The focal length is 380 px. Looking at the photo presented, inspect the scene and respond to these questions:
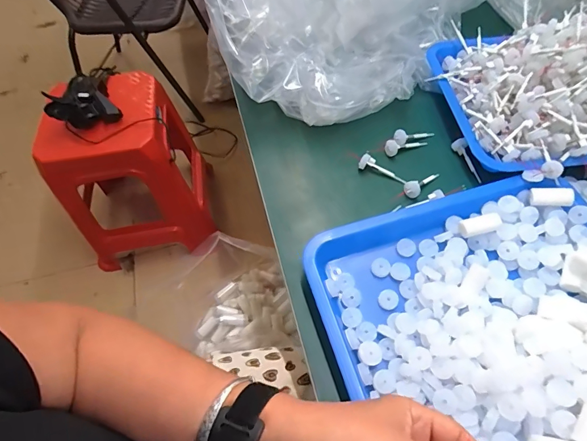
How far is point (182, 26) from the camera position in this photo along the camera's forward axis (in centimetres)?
205.0

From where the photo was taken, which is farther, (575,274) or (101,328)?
(575,274)

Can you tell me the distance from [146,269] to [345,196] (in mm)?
947

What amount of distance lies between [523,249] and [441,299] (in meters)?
0.12

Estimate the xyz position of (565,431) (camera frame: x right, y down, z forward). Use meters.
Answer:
(0.215, 0.166, 0.300)

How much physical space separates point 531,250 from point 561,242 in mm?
42

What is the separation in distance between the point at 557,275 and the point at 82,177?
971 mm

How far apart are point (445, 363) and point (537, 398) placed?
7.4 cm

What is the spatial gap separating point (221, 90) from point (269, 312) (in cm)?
117.8

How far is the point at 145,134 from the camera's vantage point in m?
0.93

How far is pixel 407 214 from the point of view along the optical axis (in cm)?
43.1

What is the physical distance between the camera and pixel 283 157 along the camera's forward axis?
0.53 metres

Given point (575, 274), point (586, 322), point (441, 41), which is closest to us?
point (586, 322)

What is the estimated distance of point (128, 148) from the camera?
0.92 m

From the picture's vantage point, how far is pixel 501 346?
1.119ft

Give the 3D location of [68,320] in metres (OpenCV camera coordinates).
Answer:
(-0.177, 0.079, 0.300)

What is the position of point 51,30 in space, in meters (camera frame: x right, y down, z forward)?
(-1.308, -1.023, 2.056)

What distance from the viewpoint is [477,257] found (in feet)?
1.35

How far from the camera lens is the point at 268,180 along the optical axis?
505 mm

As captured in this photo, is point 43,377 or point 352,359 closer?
point 43,377

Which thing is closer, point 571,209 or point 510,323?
point 510,323

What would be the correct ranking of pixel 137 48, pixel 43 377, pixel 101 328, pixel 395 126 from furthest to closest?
pixel 137 48 > pixel 395 126 > pixel 101 328 > pixel 43 377

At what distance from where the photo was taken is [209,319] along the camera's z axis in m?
0.74
